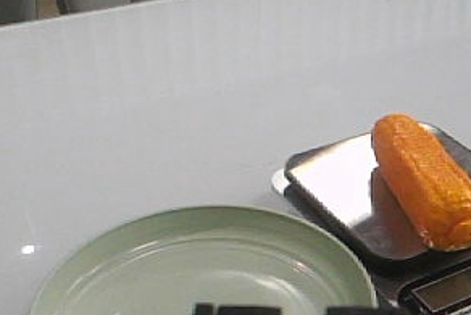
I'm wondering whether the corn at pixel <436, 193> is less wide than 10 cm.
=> yes
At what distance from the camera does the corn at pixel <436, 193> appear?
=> about 47.4 cm
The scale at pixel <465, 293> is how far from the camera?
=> about 47.5 cm
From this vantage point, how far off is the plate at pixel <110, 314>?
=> about 47.7 cm
